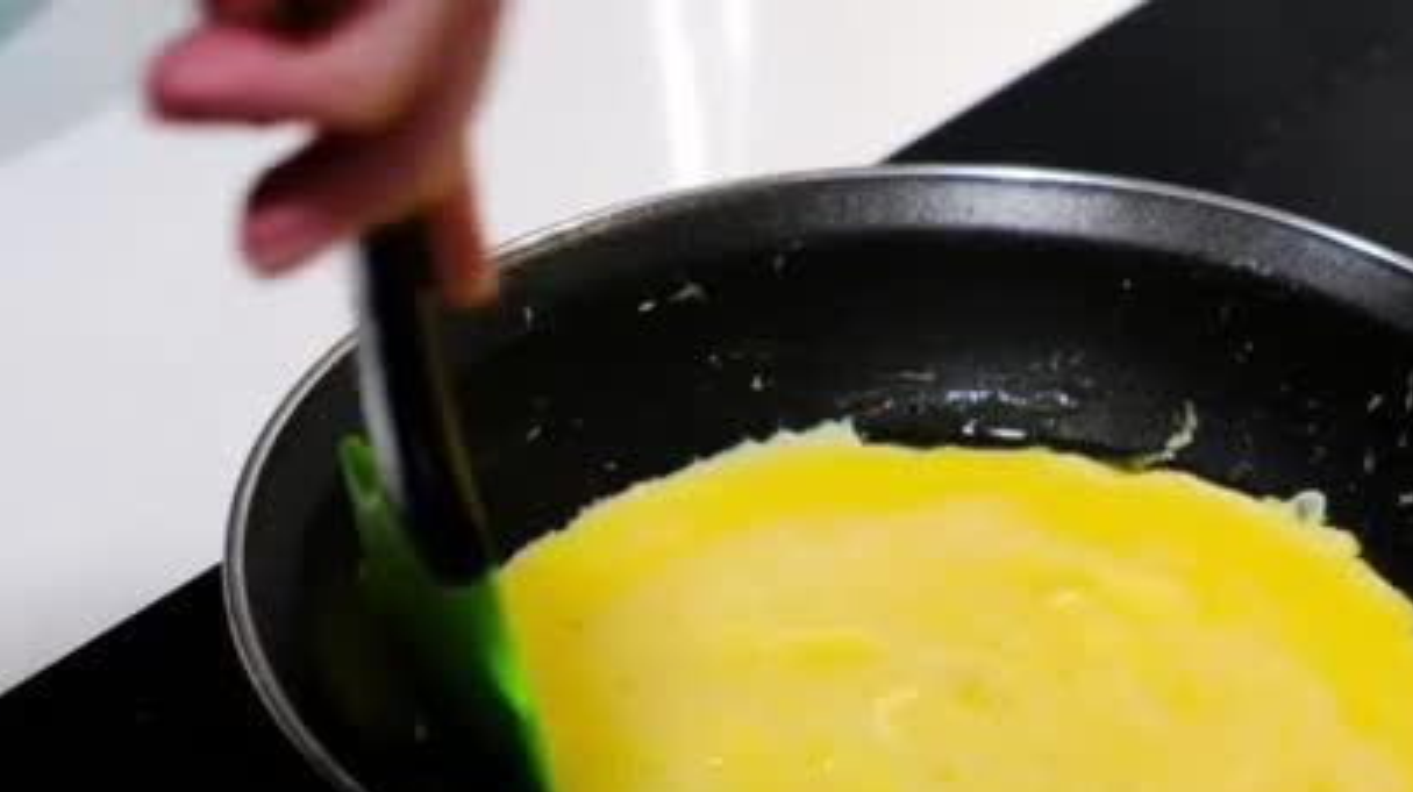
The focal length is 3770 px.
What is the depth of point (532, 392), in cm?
77.9
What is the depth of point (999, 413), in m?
0.831
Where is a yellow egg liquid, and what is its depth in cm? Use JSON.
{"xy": [985, 713], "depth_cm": 73.2}
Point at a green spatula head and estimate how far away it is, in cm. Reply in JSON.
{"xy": [462, 685], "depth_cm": 63.1}
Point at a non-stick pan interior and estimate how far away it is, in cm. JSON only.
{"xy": [1020, 371], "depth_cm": 82.9}
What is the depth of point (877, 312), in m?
0.814
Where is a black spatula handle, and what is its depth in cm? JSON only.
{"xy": [416, 402], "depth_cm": 59.0}
